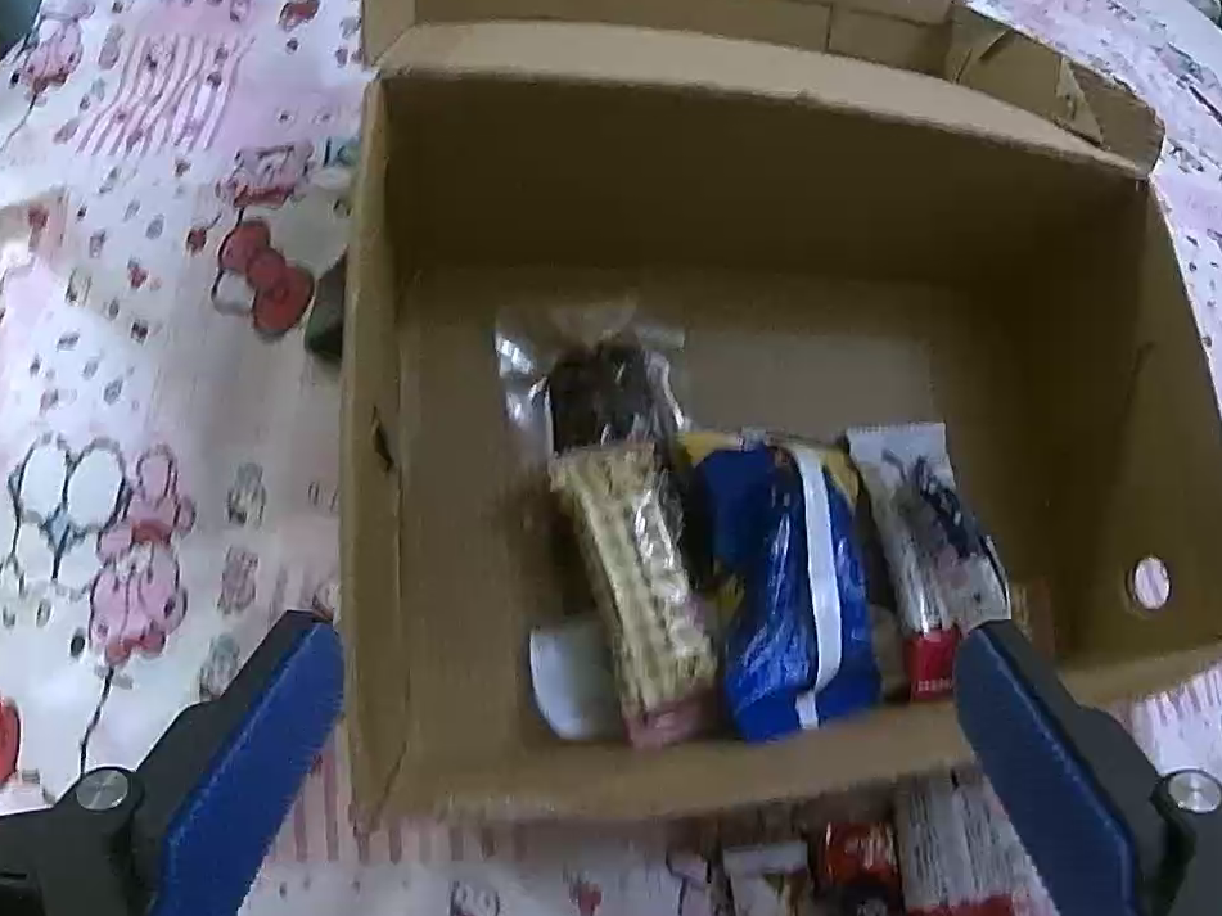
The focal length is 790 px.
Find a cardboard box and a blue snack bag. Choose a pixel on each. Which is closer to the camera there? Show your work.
Cardboard box: pixel (880, 204), depth ≈ 27.2 cm
Blue snack bag: pixel (780, 517), depth ≈ 24.6 cm
Compare the depths: 24.6 < 27.2
Answer: blue snack bag
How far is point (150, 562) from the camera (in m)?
0.234
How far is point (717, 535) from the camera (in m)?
0.256
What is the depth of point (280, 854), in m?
0.195
